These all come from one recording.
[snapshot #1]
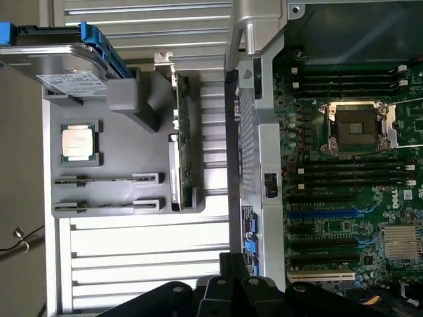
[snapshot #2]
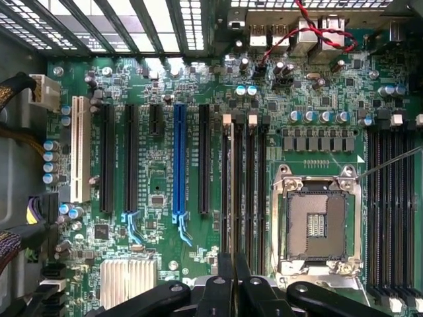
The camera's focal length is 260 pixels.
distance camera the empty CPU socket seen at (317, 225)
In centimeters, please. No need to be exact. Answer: ~22 cm.
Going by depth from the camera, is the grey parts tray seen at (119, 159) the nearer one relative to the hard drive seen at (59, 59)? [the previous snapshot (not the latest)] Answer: No.
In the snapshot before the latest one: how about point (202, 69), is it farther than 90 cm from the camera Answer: No.
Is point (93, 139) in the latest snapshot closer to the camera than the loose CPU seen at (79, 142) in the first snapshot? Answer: Yes.
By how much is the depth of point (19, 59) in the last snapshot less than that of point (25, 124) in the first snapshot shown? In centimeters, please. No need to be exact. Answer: 101 cm.
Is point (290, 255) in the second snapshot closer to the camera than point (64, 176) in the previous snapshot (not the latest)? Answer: Yes.
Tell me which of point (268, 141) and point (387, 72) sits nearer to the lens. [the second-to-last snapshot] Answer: Point (268, 141).
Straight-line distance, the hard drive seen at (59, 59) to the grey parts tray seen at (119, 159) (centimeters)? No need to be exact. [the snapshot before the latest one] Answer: ~16 cm.
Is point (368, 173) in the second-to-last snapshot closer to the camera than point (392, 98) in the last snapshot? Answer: No.
